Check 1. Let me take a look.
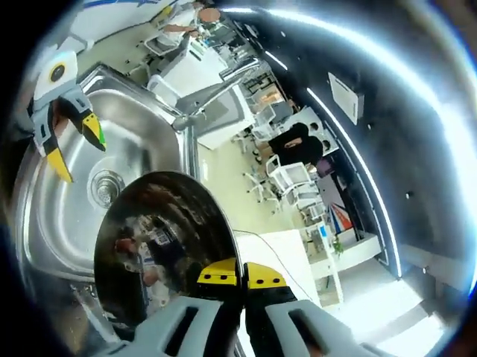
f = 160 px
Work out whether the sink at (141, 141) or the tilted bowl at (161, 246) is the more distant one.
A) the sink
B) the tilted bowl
A) the sink

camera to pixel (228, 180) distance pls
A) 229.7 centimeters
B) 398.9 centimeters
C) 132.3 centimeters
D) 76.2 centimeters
A) 229.7 centimeters

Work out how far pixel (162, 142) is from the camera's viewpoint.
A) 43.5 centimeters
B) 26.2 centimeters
A) 43.5 centimeters

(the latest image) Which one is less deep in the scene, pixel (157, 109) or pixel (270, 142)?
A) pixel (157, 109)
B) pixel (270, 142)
A) pixel (157, 109)

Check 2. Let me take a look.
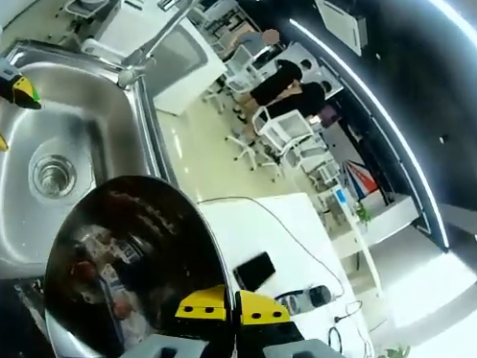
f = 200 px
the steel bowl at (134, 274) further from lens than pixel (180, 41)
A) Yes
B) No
B) No

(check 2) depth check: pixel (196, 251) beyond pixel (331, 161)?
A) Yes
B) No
B) No

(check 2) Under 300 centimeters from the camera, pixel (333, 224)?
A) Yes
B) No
B) No

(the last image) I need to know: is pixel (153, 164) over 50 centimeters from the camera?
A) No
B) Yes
A) No

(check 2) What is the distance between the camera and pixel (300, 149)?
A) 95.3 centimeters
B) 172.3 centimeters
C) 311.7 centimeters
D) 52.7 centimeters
C) 311.7 centimeters

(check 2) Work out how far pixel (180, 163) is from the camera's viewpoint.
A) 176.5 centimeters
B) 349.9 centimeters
A) 176.5 centimeters

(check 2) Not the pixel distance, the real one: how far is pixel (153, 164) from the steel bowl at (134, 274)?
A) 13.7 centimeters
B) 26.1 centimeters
B) 26.1 centimeters

